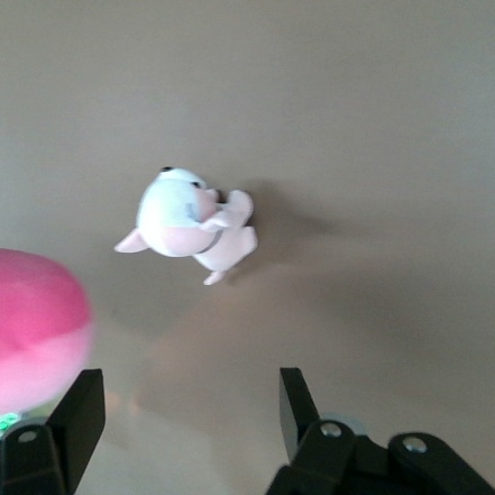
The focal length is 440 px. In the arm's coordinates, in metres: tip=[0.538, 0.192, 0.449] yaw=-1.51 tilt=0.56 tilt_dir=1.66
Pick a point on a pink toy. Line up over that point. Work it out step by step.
Pink toy: pixel (183, 222)
Spot straight below the gripper: (397, 232)
Offset right in the image: about -0.215 m
Offset up in the image: about 0.018 m
Image right, in the arm's axes = (cos(yaw), sin(yaw)) = (cos(-1.51), sin(-1.51)) = (0.061, -0.998)
Image up, in the arm's axes = (-sin(yaw), cos(yaw)) = (0.998, 0.061)
Move = offset right * image right + offset up * image up = -0.215 * (0.061, -0.998) + 0.018 * (0.998, 0.061) = (0.005, 0.216) m
Goal = tip + move = (0.538, 0.192) + (0.005, 0.216) = (0.543, 0.408) m
Distance to move = sqrt(0.005^2 + 0.216^2) = 0.216 m
Lined up to begin with (within 0.02 m)? 0.216 >= 0.02, so no
